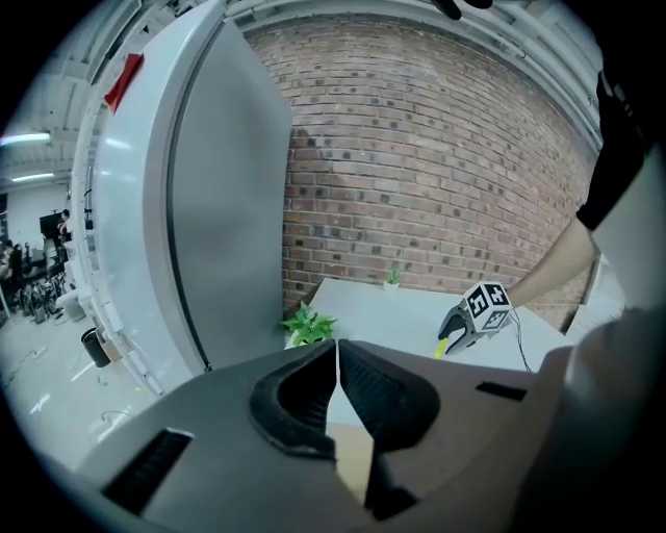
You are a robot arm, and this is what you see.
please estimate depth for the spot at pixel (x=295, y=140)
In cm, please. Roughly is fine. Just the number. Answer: 59
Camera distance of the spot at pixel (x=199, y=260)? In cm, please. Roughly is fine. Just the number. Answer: 25
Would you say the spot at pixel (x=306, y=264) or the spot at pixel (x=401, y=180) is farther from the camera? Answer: spot at pixel (x=306, y=264)
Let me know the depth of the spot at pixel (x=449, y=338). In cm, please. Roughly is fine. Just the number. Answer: 38
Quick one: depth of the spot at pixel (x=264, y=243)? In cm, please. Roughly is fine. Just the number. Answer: 52
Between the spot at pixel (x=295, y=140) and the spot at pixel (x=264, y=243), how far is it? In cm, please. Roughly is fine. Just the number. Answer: 51
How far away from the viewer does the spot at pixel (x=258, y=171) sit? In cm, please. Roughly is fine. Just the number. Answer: 40
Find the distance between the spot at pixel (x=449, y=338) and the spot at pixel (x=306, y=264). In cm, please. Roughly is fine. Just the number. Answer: 65
